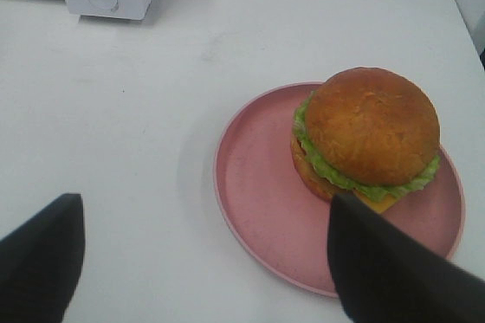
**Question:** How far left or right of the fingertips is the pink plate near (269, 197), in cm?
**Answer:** right by 5.8 centimeters

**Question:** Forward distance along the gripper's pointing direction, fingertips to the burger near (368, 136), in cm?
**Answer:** around 17.2 centimeters

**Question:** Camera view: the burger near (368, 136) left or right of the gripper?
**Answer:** right

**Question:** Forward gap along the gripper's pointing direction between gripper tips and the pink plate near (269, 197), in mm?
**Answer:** around 222 millimeters

